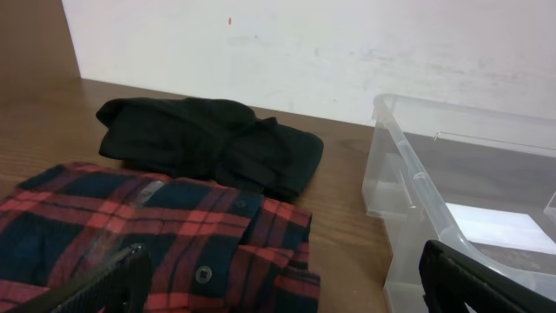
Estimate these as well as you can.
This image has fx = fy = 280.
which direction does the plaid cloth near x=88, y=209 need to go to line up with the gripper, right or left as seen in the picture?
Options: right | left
right
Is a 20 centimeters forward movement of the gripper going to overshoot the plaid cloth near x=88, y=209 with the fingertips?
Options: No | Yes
Yes
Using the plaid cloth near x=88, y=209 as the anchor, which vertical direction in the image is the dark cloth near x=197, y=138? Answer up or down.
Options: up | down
up
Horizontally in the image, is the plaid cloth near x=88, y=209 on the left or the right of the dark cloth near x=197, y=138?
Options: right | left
left
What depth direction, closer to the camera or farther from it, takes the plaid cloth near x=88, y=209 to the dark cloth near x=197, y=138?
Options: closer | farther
farther
